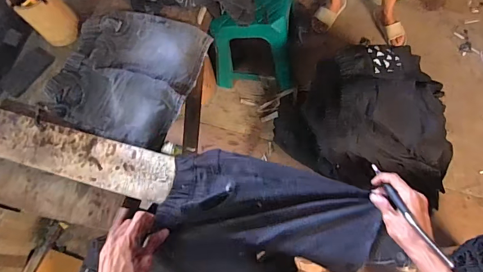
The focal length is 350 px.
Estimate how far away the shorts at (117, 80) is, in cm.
82.2
